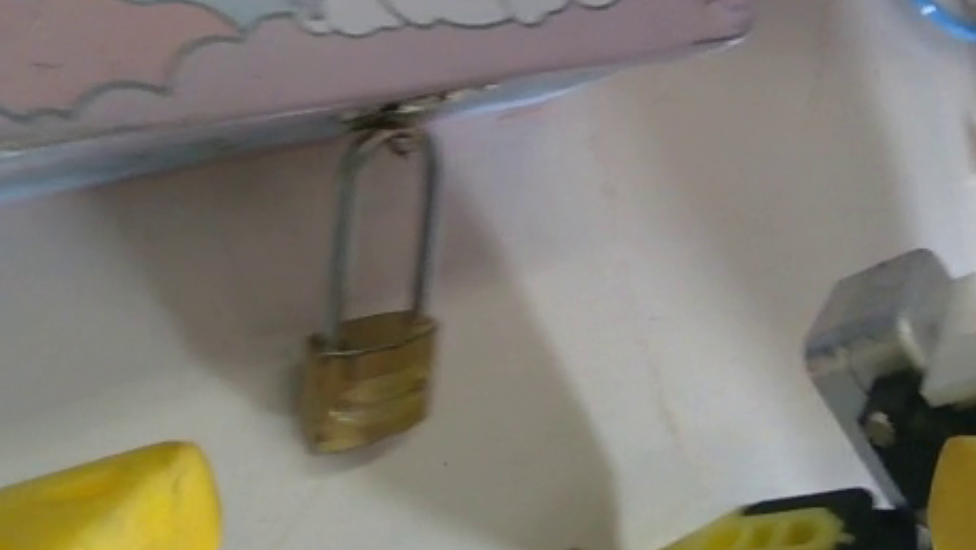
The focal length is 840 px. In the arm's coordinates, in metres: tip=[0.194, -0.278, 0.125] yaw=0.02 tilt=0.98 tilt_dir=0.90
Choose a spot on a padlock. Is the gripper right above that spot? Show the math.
Padlock: at (368, 376)
Where the gripper would land: (211, 440)
Gap right in the picture ≈ 0.024 m
Gap up in the picture ≈ 0.013 m
Picture right, in the arm's axes = (cos(yaw), sin(yaw)) = (cos(0.02), sin(0.02)) = (1.000, 0.020)
Picture up, in the arm's axes = (-sin(yaw), cos(yaw)) = (-0.020, 1.000)
Move = gap right × picture right + gap up × picture up = 0.024 × (1.000, 0.020) + 0.013 × (-0.020, 1.000) = (0.024, 0.013) m
New position = tip + move = (0.194, -0.278) + (0.024, 0.013) = (0.218, -0.265) m
Distance to move = √(0.024² + 0.013²) = 0.027 m
Lined up (within 0.02 m)? 0.027 ≥ 0.02, so no
